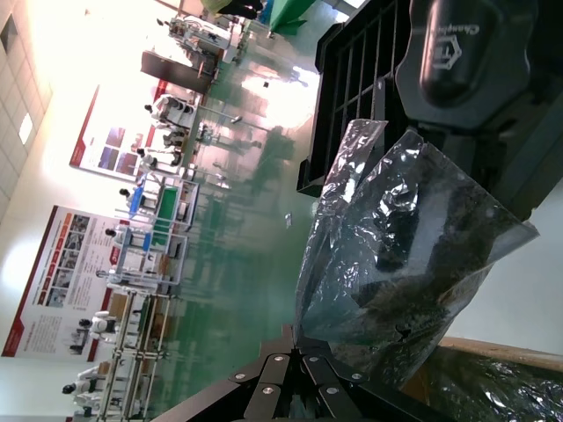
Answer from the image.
Roughly how far is the packaging located at column 396, row 255 from pixel column 78, row 229 in the actual scene? Give it in feet. Tell me briefly.
About 23.4 ft.

